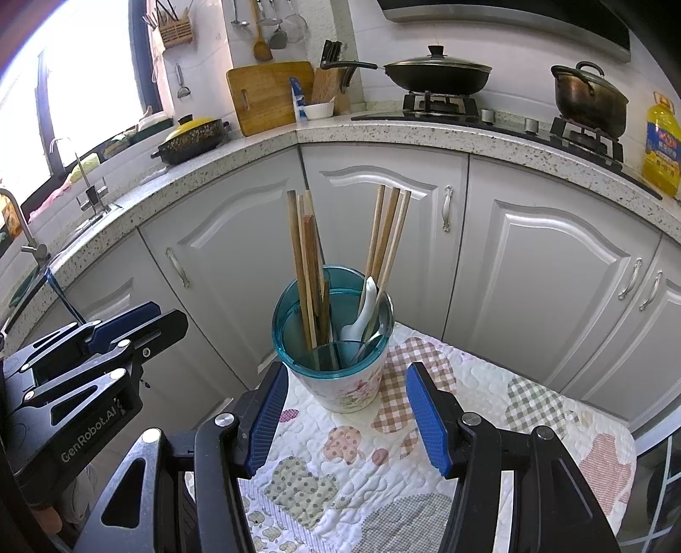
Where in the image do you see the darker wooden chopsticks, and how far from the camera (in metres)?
[309,272], 0.281 metres

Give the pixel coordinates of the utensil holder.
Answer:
[336, 366]

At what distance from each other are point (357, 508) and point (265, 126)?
41.22 inches

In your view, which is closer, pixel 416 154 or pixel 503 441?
pixel 503 441

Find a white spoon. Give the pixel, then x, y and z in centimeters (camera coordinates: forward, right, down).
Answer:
(362,319), at (27.3, 2.0, 1.8)

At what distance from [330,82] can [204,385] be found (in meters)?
1.11

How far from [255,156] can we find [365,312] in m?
0.48

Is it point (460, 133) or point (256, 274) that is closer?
point (460, 133)

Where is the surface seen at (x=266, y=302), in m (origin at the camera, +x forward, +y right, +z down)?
(0.766, -0.231, 0.002)

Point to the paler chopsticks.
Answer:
[396, 244]

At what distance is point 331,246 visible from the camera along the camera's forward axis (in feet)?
2.73

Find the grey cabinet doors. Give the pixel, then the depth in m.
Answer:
(532, 272), 0.454 m

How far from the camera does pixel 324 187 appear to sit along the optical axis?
26.66 inches

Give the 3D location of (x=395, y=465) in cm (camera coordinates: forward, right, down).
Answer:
(25.1, 5.8, 18.5)

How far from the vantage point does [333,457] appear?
268 millimetres

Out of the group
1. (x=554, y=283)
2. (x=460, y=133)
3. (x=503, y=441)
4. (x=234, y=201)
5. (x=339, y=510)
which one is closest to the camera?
(x=503, y=441)

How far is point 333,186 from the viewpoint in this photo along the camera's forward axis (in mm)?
655

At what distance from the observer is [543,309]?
0.48 metres

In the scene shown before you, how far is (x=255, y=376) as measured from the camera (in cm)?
83.1

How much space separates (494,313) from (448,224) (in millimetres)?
261

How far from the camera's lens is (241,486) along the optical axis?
244 millimetres

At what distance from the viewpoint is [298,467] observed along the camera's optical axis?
0.26 meters
